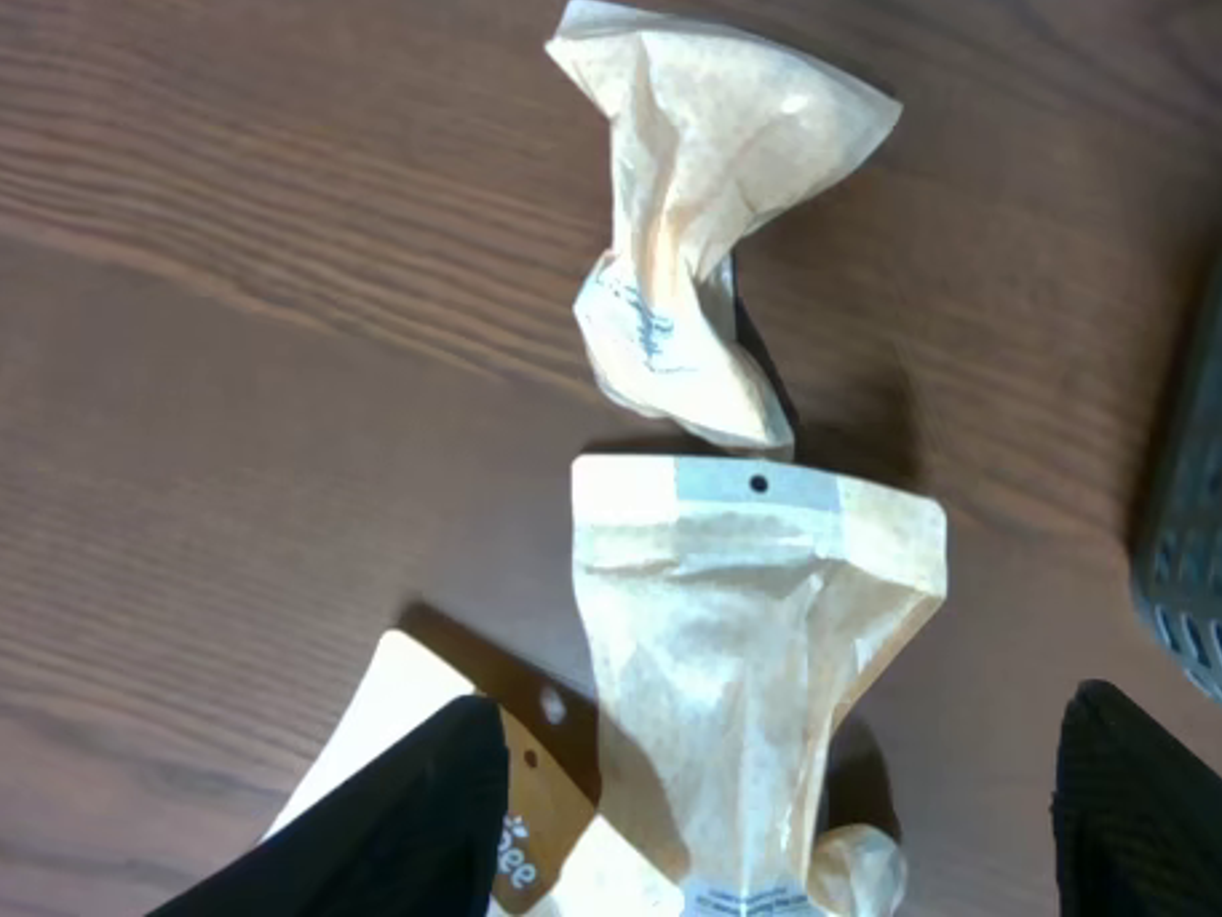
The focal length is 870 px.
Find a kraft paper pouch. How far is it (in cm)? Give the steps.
Pixel: (742, 124)
Edges: (620, 402), (737, 32)
Size in the image = sqrt((737 - 620)^2 + (402 - 32)^2) = 388 px
Actual size: about 15.7 cm
Depth = focal length * actual size / size in the image = 870 * 15.7 / 388 = 35.2 cm
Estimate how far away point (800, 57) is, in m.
0.355
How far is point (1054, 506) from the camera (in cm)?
38.1
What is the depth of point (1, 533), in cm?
36.4
